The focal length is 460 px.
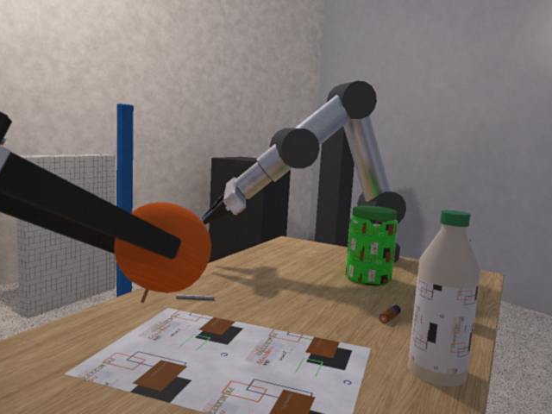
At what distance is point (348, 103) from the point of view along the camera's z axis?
3.043 feet

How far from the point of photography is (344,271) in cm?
93.1

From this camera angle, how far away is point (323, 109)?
921 mm

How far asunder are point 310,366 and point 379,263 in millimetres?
346

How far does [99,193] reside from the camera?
2.751 m

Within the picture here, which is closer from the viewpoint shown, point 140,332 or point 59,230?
point 59,230

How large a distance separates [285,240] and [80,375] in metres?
0.732

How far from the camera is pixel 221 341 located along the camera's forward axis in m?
0.584

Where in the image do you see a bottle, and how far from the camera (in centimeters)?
(445, 304), 50.1 centimeters

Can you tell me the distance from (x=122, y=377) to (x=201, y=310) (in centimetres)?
20.3

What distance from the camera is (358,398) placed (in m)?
0.477

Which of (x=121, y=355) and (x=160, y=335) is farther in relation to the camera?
(x=160, y=335)

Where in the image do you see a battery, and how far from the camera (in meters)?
[390,314], 0.683 meters

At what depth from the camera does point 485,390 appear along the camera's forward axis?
0.512 meters

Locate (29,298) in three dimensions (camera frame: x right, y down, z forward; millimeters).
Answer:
(-1311, 489, 2417)

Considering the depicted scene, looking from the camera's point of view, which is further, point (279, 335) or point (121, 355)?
point (279, 335)

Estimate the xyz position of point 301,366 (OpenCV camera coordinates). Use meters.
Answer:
(0.029, 0.185, 0.534)

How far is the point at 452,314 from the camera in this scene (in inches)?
19.73

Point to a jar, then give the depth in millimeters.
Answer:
(371, 245), 833 millimeters

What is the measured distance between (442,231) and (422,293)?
2.86 inches
